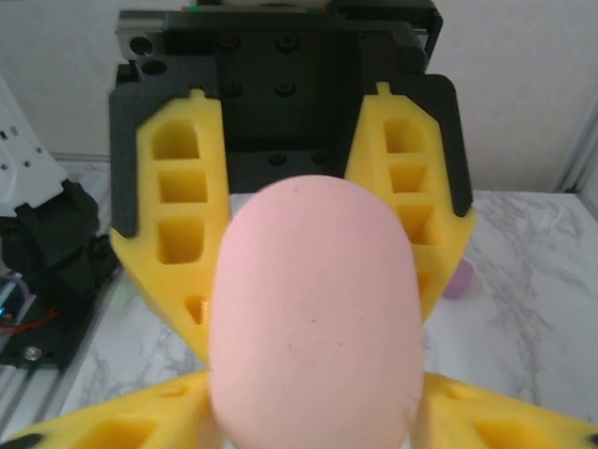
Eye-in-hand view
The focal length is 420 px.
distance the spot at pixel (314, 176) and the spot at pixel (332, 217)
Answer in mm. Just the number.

11

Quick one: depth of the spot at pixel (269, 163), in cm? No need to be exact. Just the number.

15

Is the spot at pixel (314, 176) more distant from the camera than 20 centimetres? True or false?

false

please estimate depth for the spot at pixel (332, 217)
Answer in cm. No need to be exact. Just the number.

9

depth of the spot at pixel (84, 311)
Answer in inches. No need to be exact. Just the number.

19

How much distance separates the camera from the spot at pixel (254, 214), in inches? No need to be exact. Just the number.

3

